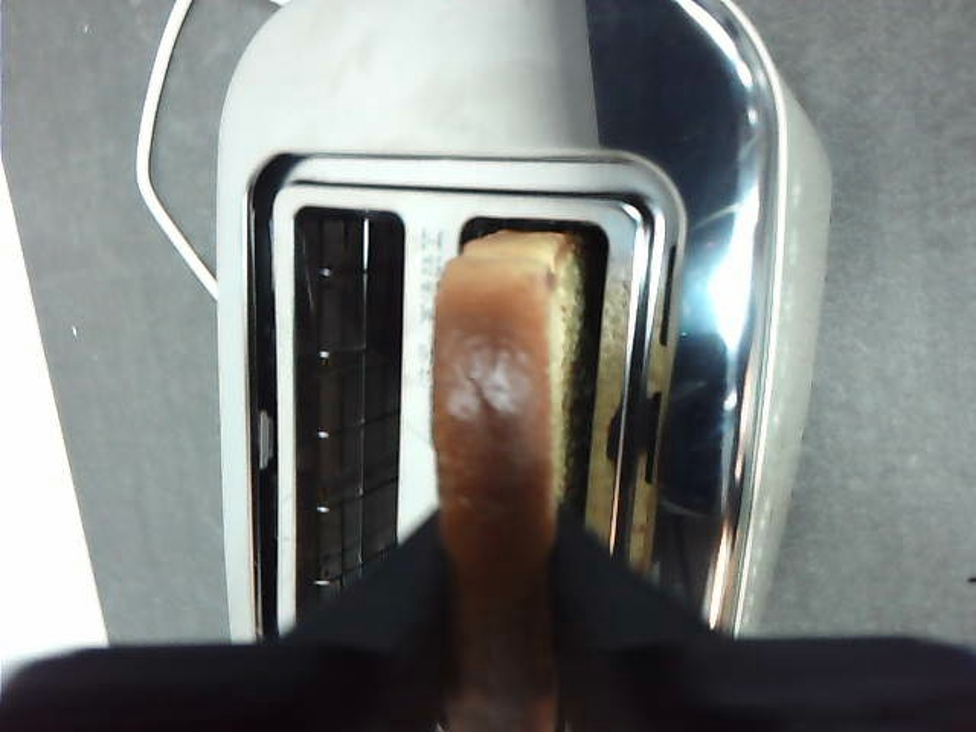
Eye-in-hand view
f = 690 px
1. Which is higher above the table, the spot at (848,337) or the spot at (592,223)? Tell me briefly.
Of the spot at (848,337) and the spot at (592,223), the spot at (592,223) is higher.
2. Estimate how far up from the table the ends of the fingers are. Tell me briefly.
The fingertips are 21 centimeters off the table.
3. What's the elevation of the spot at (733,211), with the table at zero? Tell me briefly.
Measured up from the table, the spot at (733,211) is at 18 centimeters.
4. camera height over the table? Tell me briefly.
The camera is 32 centimeters above the table.
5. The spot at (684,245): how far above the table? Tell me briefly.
The spot at (684,245) is 18 centimeters above the table.
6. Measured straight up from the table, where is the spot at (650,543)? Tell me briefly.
Measured up from the table, the spot at (650,543) is at 18 centimeters.
